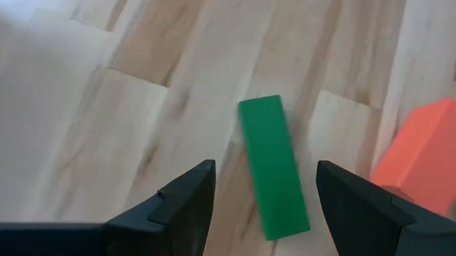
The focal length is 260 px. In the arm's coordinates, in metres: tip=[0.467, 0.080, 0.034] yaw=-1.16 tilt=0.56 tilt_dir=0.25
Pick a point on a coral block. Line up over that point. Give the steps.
Coral block: pixel (428, 155)
Going straight down, the gripper lands at: (260, 175)
Gap right in the picture: about 0.085 m
Gap up in the picture: about 0.010 m
Picture right, in the arm's axes = (cos(yaw), sin(yaw)) = (cos(-1.16), sin(-1.16)) = (0.399, -0.917)
Picture up, in the arm's axes = (-sin(yaw), cos(yaw)) = (0.917, 0.399)
Move = gap right * picture right + gap up * picture up = 0.085 * (0.399, -0.917) + 0.010 * (0.917, 0.399) = (0.043, -0.074) m
New position = tip + move = (0.467, 0.080) + (0.043, -0.074) = (0.510, 0.006) m
Distance to move = sqrt(0.043^2 + (-0.074)^2) = 0.086 m
Lined up to begin with (within 0.02 m)? 0.086 >= 0.02, so no
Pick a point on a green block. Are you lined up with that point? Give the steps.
Green block: pixel (274, 168)
Going straight down, the gripper lands at: (260, 175)
Gap right in the picture: about 0.007 m
Gap up in the picture: about 0.004 m
Picture right, in the arm's axes = (cos(yaw), sin(yaw)) = (cos(-1.16), sin(-1.16)) = (0.399, -0.917)
Picture up, in the arm's axes = (-sin(yaw), cos(yaw)) = (0.917, 0.399)
Move = gap right * picture right + gap up * picture up = 0.007 * (0.399, -0.917) + 0.004 * (0.917, 0.399) = (0.006, -0.005) m
New position = tip + move = (0.467, 0.080) + (0.006, -0.005) = (0.473, 0.075) m
Distance to move = sqrt(0.006^2 + (-0.005)^2) = 0.008 m
Lined up (within 0.02 m)? 0.008 < 0.02, so yes
